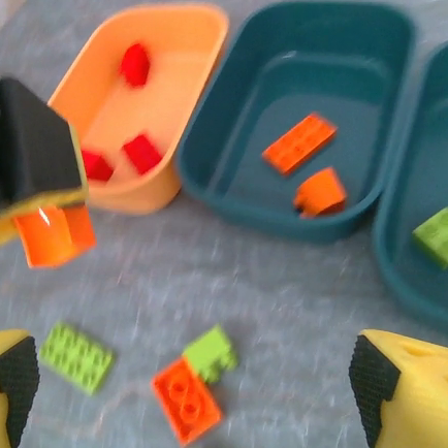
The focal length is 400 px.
What's the depth to the small green lego seen at (446, 235)? Answer in centimetres.
29.2 centimetres
Need to know how long the orange lego seen at (308, 137) is before moving on. Answer in centimetres.
6.6 centimetres
Using depth, how far is the orange lego seen at (308, 137) from the small green lego seen at (446, 235)? Answer in centimetres.
14.1 centimetres
